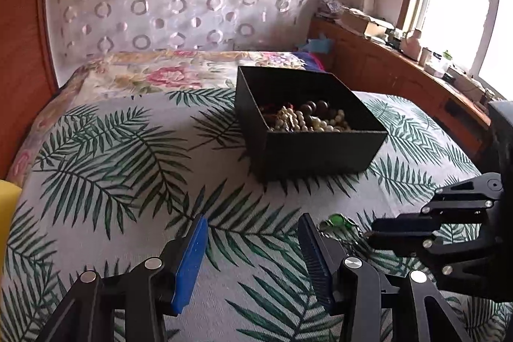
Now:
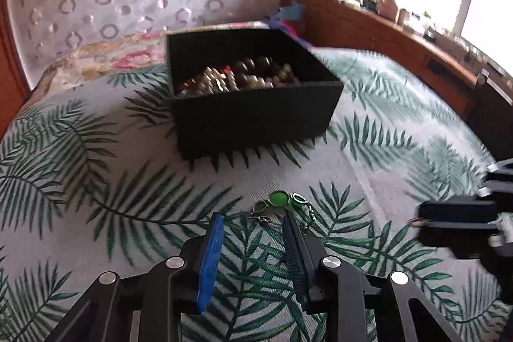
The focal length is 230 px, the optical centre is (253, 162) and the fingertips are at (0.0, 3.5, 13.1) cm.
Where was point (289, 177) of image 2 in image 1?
[341, 204]
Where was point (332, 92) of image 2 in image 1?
[378, 138]
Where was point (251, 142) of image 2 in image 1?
[312, 173]
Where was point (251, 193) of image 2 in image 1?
[314, 215]
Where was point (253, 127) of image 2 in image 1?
[318, 161]
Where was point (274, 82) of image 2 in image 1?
[333, 124]
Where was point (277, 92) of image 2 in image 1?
[341, 135]
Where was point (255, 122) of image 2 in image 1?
[321, 157]
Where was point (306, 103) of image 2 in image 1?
[360, 146]
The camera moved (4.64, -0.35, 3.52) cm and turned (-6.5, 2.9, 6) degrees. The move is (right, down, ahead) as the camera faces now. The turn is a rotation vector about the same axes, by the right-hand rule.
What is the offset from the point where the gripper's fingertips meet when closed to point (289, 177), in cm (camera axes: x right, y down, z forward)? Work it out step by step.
Match in image 1: (341, 204)
Lens distortion: too large to triangulate
Estimated depth ≈ 16.7 cm
Right of the camera = (x − centre x) × depth ÷ focal length = (289 − 253) × 16.7 ÷ 230 = 2.6 cm
Down from the camera = (y − centre y) × depth ÷ focal length = (177 − 162) × 16.7 ÷ 230 = 1.1 cm
Offset = (right, down, depth) − fingertips = (2.6, 1.1, 16.7) − (0.0, 3.5, 13.1) = (2.6, -2.4, 3.6) cm
Would the fingertips close on that exact spot? no
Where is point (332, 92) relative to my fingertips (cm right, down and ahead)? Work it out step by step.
Match in image 1: (378, 138)
Lens distortion: too large to triangulate
Estimated depth ≈ 16.0 cm
Right of the camera ≈ 6.0 cm
Down from the camera ≈ -5.2 cm
Offset = (right, down, depth) − fingertips = (6.0, -5.2, 16.0) − (0.0, 3.5, 13.1) = (6.0, -8.7, 2.9) cm
Would the fingertips close on that exact spot? no
